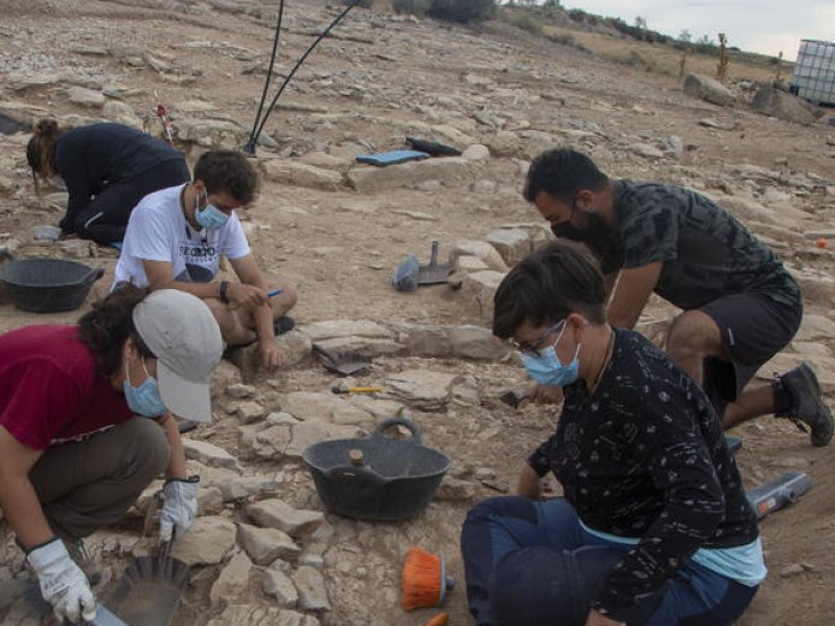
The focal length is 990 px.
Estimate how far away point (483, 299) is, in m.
5.92
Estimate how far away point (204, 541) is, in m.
3.28
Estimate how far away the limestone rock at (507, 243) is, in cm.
720.3
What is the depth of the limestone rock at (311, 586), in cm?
314.8
